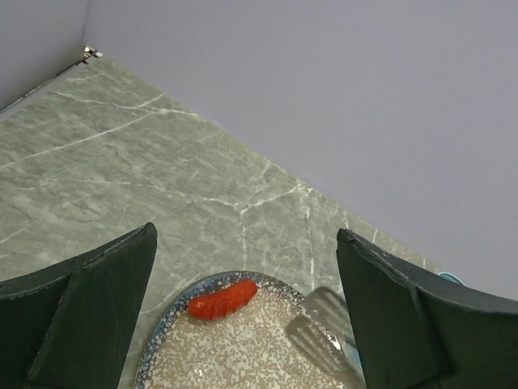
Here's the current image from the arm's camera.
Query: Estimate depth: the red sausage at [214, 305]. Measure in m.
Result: Roughly 0.346 m.
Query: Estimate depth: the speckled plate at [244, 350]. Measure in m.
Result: Roughly 0.365 m.
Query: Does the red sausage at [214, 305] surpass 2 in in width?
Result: No.
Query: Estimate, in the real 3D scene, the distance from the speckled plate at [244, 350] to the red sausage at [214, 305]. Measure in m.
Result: Roughly 0.069 m.
